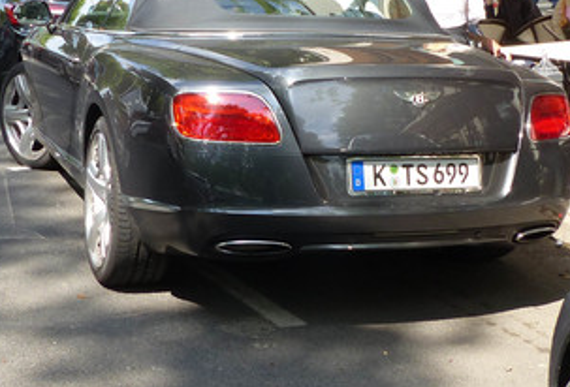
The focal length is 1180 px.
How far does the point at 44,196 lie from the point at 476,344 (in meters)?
3.56

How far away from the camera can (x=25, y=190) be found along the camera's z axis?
7528 mm

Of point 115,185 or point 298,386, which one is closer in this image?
point 298,386

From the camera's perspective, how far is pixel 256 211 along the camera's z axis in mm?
4455

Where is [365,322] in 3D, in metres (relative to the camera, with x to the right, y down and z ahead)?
(0.33, 0.53, 4.91)

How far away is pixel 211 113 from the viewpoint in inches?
177

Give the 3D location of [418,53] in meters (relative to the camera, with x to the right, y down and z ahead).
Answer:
(0.57, -0.60, 5.03)

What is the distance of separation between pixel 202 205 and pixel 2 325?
3.49ft

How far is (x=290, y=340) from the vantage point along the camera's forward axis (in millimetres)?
4674

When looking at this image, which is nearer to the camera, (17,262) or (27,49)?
(17,262)

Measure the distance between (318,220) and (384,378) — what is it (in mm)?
627

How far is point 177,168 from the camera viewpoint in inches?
178

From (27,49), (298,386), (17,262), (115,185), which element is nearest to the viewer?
(298,386)

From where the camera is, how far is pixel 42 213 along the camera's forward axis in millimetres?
6917

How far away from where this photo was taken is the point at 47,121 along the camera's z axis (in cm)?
683

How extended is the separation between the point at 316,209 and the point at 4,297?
166 centimetres

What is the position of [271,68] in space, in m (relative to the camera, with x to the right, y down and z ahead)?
(-0.05, -0.49, 4.62)

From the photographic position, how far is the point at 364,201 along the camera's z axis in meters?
4.48

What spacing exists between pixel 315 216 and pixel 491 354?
876 mm

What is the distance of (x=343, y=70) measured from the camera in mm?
4581

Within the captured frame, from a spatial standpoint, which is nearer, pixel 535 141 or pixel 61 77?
pixel 535 141

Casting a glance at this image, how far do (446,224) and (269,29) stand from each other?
152 cm

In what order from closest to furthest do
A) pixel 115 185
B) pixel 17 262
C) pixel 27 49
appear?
pixel 115 185 → pixel 17 262 → pixel 27 49
